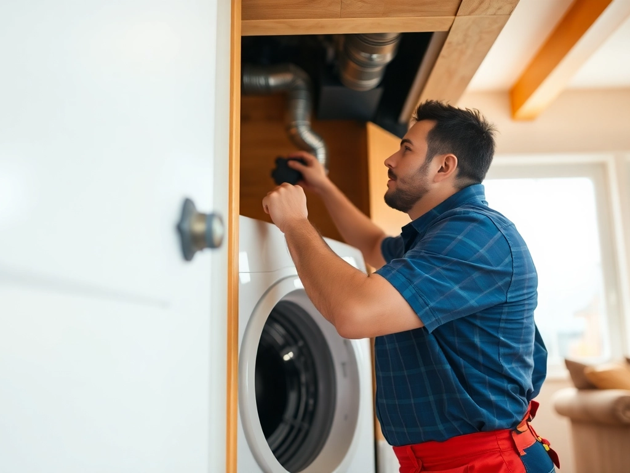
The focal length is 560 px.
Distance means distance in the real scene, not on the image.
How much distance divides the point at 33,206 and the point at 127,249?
139 mm

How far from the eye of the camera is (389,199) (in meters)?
1.48

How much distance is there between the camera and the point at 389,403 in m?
1.25

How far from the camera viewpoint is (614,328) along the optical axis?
414cm

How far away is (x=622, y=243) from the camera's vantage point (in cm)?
417

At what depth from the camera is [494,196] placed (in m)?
4.29

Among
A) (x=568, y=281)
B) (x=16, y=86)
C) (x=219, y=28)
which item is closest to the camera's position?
(x=16, y=86)

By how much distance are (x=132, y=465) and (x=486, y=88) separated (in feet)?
13.7

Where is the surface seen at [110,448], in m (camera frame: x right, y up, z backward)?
(-0.16, -0.16, -0.42)

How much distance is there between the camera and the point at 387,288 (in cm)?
104

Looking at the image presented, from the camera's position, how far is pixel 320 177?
181 centimetres

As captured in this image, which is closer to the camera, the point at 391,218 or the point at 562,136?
the point at 391,218

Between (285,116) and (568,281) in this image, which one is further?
(568,281)

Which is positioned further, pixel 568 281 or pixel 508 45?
pixel 568 281

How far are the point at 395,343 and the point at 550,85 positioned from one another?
2.94m

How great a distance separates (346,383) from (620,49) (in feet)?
10.7

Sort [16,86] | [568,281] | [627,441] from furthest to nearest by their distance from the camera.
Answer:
[568,281]
[627,441]
[16,86]

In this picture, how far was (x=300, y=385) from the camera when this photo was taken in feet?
4.86

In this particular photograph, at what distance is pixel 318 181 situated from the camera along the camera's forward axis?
1.81 meters

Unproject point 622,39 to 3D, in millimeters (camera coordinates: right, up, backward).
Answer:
(1892, 1214, -3461)

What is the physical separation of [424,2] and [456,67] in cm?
47

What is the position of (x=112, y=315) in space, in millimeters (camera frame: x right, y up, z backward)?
(-156, -61, -428)

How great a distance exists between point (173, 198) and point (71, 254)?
208 millimetres
